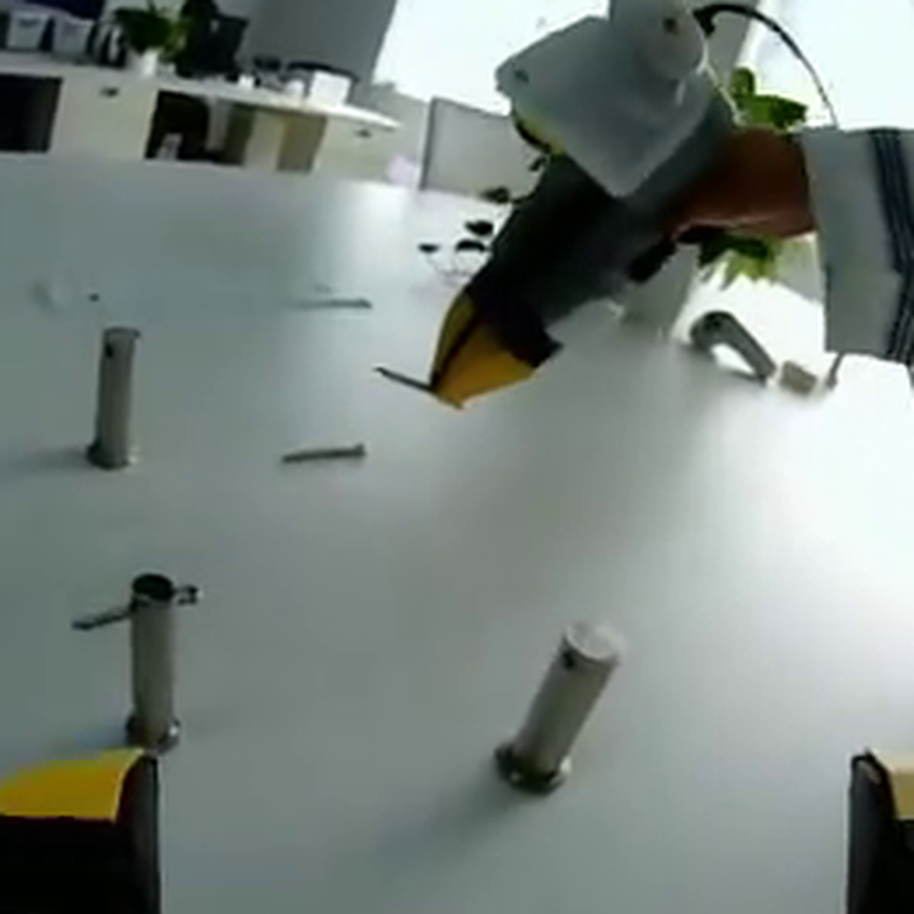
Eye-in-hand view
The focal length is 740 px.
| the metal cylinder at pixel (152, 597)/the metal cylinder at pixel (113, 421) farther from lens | the metal cylinder at pixel (113, 421) |
